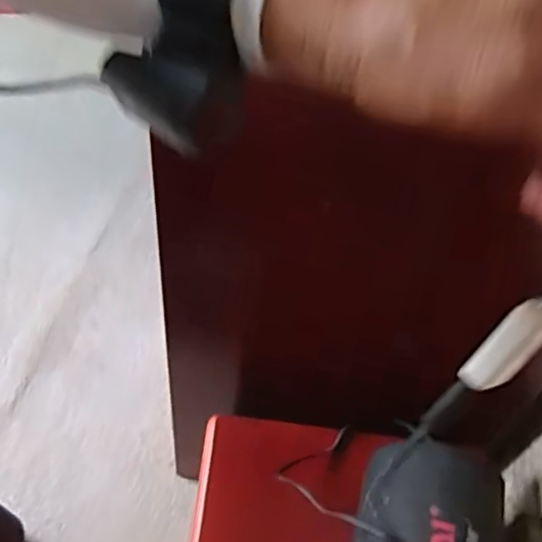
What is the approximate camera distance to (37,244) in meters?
1.767

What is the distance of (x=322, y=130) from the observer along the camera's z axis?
0.732 meters

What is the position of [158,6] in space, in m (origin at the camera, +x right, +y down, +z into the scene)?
(-0.049, -0.114, 0.264)

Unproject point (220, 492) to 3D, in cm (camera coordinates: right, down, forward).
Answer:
(-6.7, 28.7, 78.6)

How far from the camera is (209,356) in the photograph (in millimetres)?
937

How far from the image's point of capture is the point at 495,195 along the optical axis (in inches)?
28.81

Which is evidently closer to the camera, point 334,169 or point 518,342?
point 518,342

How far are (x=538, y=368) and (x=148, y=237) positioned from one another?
1.104 meters

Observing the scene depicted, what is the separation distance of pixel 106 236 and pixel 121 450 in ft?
2.220

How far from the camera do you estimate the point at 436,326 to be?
854 mm

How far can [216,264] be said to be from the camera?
0.870 meters

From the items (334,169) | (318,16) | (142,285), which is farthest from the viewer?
(142,285)

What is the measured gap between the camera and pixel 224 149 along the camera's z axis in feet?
2.540

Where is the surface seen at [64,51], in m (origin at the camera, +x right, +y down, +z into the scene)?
(-0.584, -0.617, 1.685)

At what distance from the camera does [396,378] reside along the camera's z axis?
889mm

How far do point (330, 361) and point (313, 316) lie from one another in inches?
2.90

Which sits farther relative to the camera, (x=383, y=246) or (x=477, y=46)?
(x=383, y=246)

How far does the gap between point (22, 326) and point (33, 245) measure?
0.308 m

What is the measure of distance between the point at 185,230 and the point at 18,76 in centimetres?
120.3

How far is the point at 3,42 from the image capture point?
169.4 cm

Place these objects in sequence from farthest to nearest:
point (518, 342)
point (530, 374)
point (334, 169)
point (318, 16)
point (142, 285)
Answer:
point (142, 285) → point (530, 374) → point (334, 169) → point (518, 342) → point (318, 16)

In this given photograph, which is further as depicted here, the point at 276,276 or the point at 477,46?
the point at 276,276

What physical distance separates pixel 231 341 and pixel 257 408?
0.392 ft
